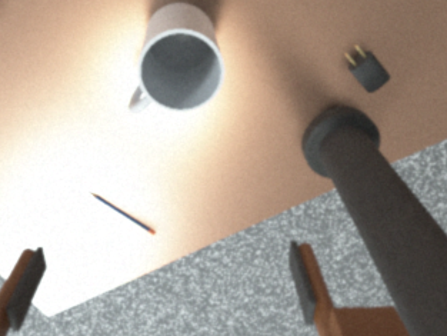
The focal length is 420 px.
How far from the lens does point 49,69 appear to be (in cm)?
43.3

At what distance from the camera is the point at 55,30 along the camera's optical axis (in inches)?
16.22

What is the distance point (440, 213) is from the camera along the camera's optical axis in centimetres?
165.9

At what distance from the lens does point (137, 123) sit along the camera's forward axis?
478mm

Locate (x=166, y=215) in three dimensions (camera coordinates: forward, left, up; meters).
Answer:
(0.554, 0.076, -0.060)

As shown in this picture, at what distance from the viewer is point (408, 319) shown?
0.29 meters

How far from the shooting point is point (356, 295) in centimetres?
186.9

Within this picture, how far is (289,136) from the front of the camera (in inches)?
19.96

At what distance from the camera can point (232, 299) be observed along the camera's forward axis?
1812 mm

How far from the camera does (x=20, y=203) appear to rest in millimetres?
522
